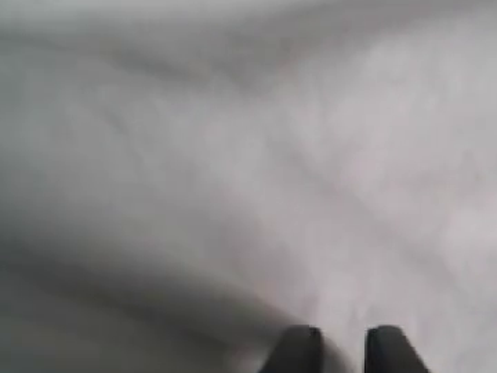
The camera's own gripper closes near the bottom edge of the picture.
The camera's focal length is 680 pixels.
Q: what's the side-to-side gap from the fingers to the white cloth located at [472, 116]
Measure in inches.
A: right 1.3 in
Q: camera image wise should i go up or down to be aiming at the white cloth
A: up
Q: How much further along its pointing direction must the tool tip go to reach the level of the white cloth? Measure in inches.
A: ~2.2 in
